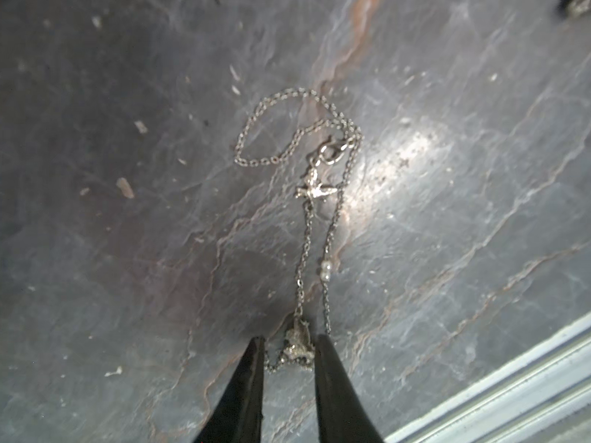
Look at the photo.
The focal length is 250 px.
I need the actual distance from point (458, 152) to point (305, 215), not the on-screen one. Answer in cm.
About 5.3 centimetres.

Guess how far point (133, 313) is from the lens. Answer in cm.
About 9.2 centimetres.

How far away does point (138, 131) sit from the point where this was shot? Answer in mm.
About 71 millimetres.

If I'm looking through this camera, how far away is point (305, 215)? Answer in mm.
About 85 millimetres.

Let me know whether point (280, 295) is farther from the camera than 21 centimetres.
No.

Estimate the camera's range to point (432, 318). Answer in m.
About 0.104 metres.

